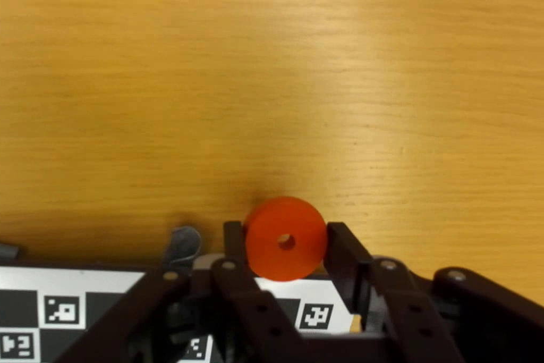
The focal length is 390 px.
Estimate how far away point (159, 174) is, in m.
0.182
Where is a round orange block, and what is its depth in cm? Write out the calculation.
Position in the image: (286, 226)
Opposite edges: (283, 196), (288, 281)
Size in the image = sqrt((288 - 283)^2 + (281 - 196)^2) = 85 px
Physical size: about 3.6 cm
Distance = focal length * physical size / size in the image = 390 * 3.6 / 85 = 16.5 cm
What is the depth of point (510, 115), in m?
0.197
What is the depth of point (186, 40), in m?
0.167
